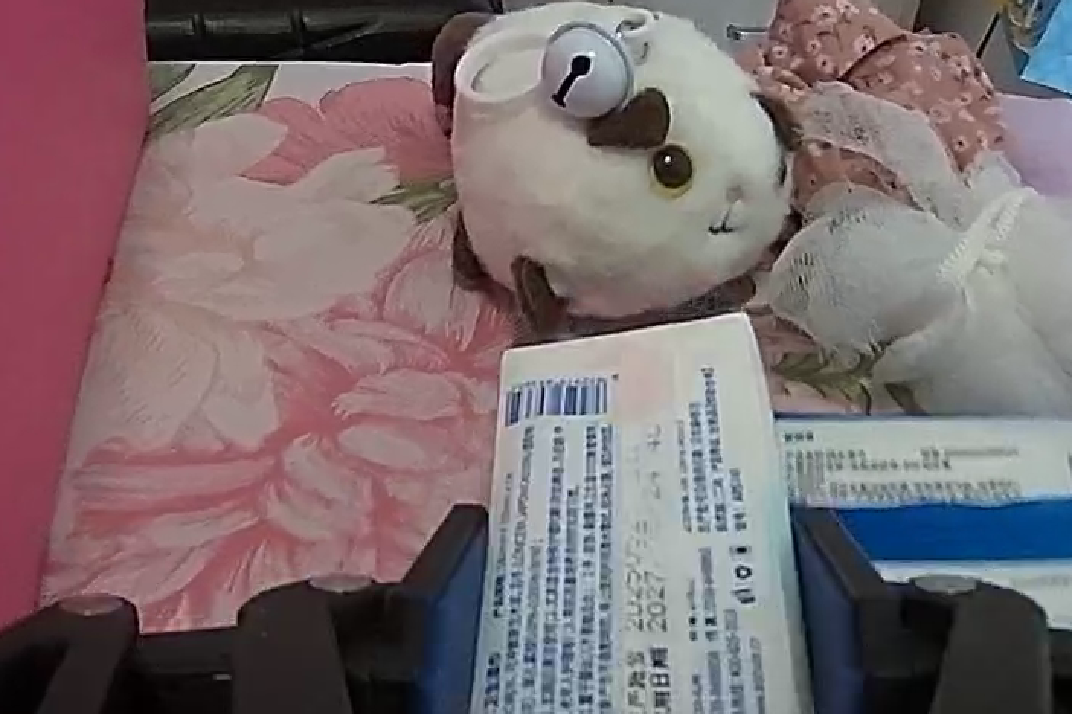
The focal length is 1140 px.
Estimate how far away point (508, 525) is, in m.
0.144
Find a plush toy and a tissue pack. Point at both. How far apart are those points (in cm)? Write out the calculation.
Plush toy: pixel (621, 182), depth ≈ 23.9 cm
Tissue pack: pixel (644, 548), depth ≈ 13.8 cm
Gap in the image plane ≈ 5.2 cm
Depth gap = 23.9 − 13.8 = 10.1 cm
Total distance = √(gap in the image plane² + depth gap²) = √(5.2² + 10.1²) = 11.4 cm
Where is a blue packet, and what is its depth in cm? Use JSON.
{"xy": [1063, 533], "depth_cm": 19.7}
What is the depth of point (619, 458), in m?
0.151
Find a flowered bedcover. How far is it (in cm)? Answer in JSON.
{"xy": [301, 304], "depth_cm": 26.3}
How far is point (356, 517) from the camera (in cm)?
21.0
